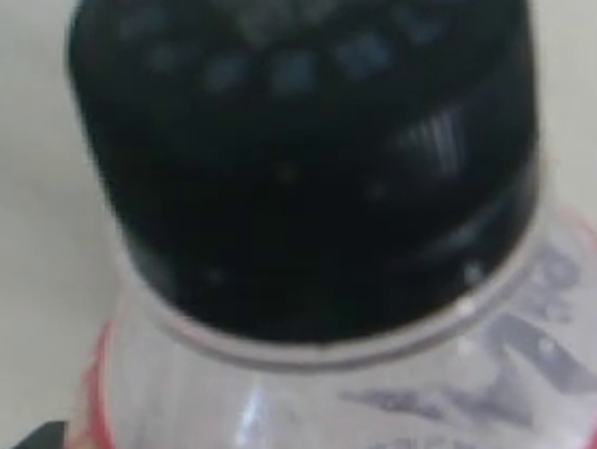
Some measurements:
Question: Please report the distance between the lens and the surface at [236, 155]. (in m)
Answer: 0.067 meters.

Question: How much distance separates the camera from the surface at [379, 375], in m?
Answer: 0.082 meters.

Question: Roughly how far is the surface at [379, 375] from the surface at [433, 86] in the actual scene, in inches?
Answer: 1.0 inches.

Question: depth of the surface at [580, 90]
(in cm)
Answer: 38.6 centimeters.

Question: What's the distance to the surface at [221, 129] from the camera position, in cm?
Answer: 6.7 centimeters.

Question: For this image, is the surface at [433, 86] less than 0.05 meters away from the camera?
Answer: No.

